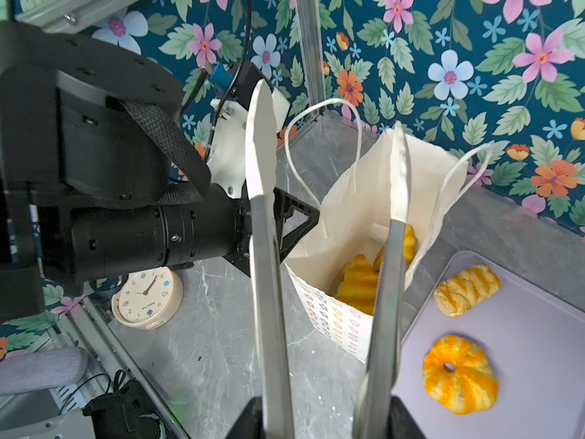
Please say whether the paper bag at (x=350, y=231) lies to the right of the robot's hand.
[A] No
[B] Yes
[B]
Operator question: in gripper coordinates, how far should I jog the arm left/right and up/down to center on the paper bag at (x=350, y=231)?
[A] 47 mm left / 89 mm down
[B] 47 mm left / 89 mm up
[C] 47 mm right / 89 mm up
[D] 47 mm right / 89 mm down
[D]
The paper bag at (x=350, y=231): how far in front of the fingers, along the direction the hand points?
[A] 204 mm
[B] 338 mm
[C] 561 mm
[B]
